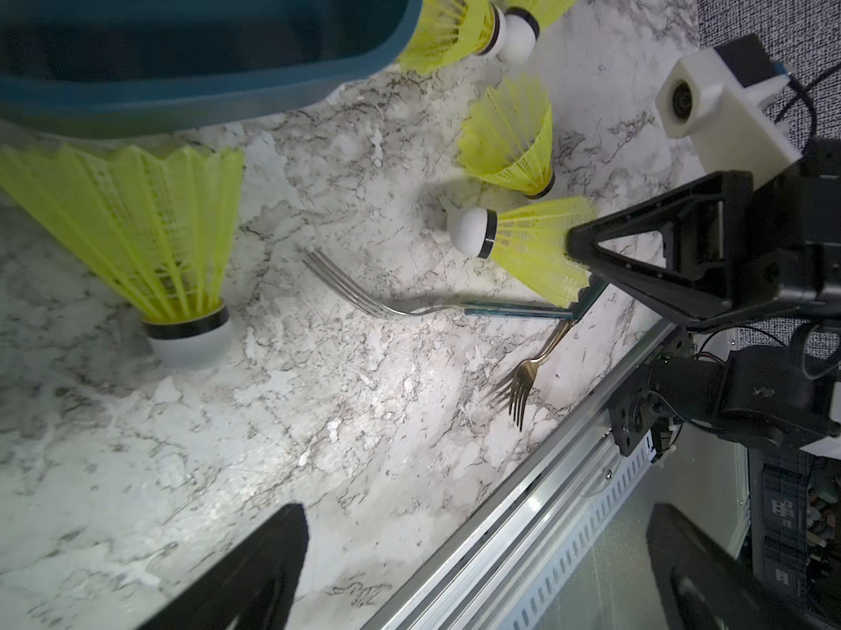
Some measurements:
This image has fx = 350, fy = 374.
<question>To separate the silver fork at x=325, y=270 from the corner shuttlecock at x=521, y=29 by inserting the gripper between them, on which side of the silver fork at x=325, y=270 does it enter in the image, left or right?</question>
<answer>right</answer>
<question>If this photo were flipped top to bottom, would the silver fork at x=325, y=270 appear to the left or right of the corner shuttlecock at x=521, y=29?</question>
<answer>left</answer>
